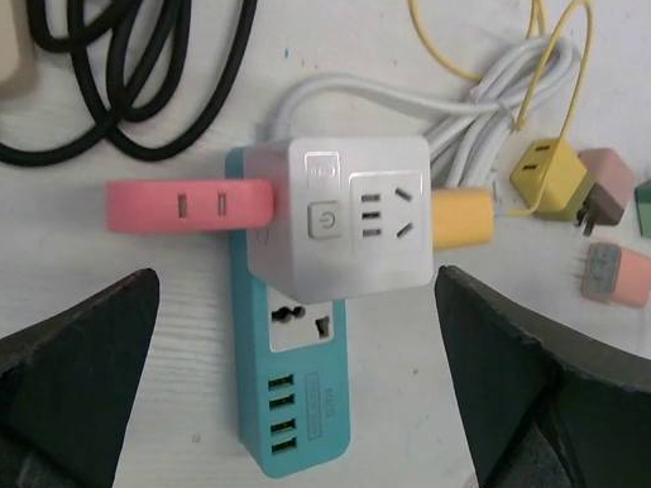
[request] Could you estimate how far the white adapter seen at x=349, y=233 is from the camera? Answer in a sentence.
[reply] The camera's distance to the white adapter seen at x=349, y=233 comes out to 17.5 centimeters.
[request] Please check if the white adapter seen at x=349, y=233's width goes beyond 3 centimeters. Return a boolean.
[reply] True
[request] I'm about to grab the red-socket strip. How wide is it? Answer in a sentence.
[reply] Side to side, the width of the red-socket strip is about 1.6 centimeters.
